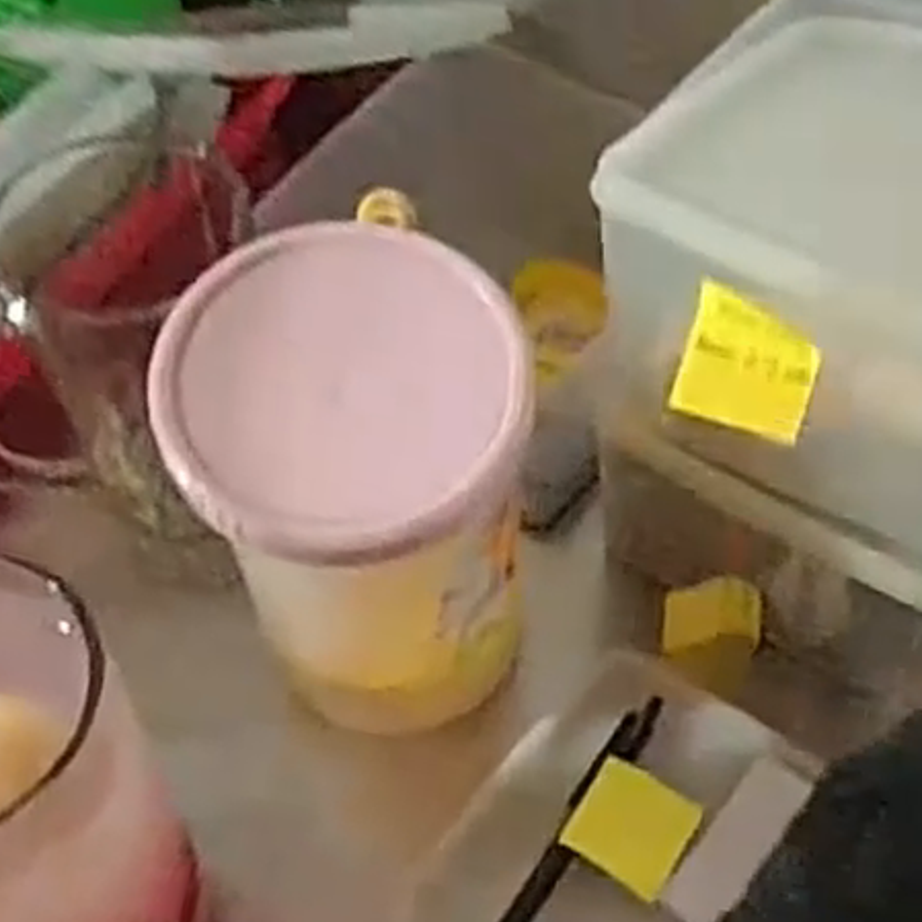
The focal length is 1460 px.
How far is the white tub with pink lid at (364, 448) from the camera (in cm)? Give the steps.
Endpoints: (339, 221), (342, 728)
Physical size ≈ 15.6 cm
Apparent size = √((342 − 339)² + (728 − 221)²) = 507 px
Depth = focal length × physical size ÷ apparent size = 1460 × 15.6 ÷ 507 = 44.9 cm
